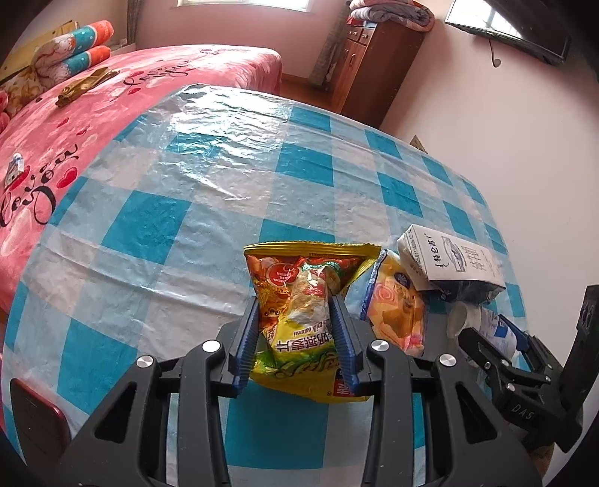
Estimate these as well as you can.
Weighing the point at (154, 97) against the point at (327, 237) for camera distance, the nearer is the point at (327, 237).
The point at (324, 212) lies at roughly 19.0 cm from the camera.
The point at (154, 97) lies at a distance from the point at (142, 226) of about 54.9 cm.
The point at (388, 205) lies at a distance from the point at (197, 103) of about 27.0 cm.
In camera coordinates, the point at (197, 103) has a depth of 24.3 cm.
